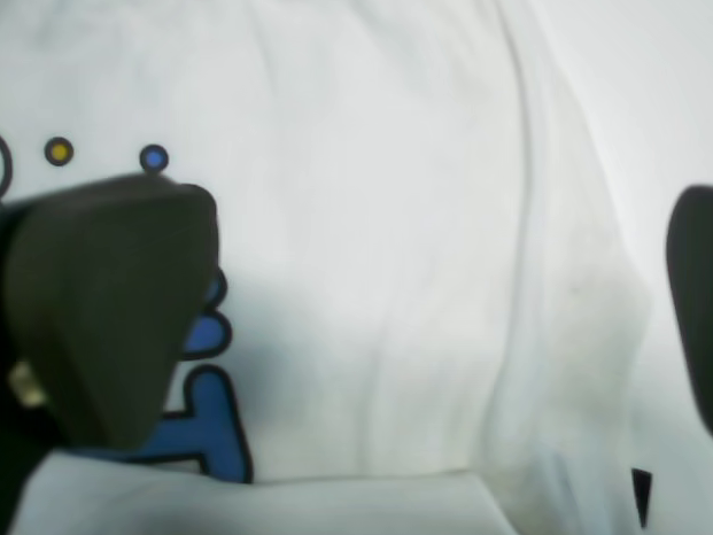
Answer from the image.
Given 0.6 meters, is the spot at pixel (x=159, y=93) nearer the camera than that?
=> yes
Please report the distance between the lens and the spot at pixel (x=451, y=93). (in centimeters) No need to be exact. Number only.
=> 23
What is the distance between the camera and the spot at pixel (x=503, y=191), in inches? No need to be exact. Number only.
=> 9
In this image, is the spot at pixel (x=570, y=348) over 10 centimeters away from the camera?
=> yes
